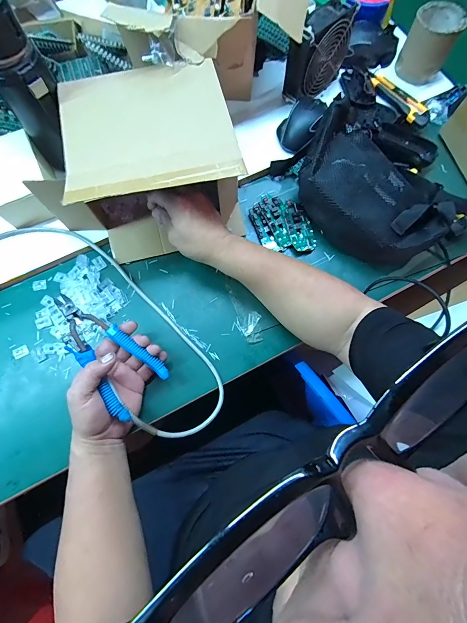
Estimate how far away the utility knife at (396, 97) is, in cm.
57.6
